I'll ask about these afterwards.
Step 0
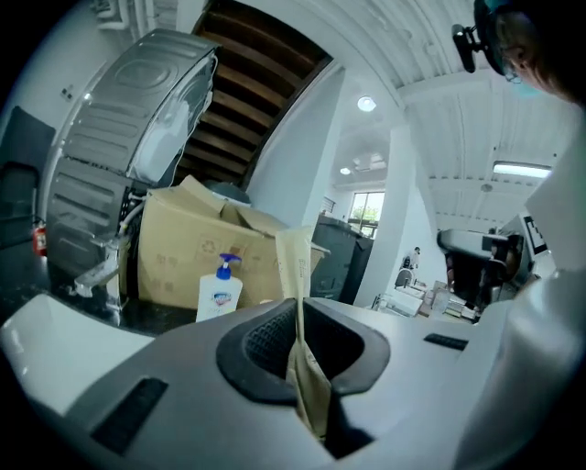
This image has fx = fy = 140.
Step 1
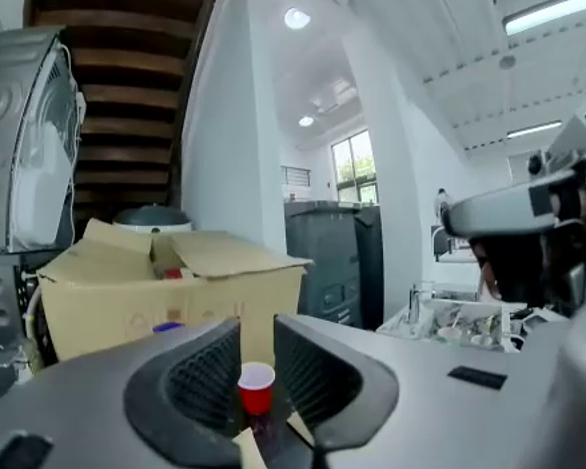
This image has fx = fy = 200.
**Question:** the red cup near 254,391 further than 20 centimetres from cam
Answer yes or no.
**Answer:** yes

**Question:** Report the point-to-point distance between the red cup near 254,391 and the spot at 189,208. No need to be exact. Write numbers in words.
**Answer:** one hundred sixty-eight centimetres

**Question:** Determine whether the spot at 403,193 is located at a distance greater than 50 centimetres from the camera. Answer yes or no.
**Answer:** yes

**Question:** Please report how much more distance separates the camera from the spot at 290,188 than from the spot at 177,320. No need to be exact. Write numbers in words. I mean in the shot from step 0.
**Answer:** sixty-six centimetres

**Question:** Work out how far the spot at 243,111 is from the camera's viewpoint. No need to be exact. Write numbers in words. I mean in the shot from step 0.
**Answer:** one hundred fifteen centimetres

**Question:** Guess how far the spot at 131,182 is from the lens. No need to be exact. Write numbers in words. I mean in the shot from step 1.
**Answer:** one hundred fifty centimetres

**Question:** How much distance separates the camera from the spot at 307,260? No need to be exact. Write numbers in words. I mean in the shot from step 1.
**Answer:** forty-nine centimetres

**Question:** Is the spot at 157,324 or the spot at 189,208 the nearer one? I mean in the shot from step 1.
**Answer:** the spot at 157,324

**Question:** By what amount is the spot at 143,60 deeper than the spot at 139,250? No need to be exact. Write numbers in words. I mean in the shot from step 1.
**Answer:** twenty-one centimetres

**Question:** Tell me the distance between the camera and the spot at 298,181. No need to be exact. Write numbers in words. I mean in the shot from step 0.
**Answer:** eighty-four centimetres

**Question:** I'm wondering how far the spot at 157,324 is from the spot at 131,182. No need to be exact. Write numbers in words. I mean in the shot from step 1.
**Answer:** one hundred ninety centimetres

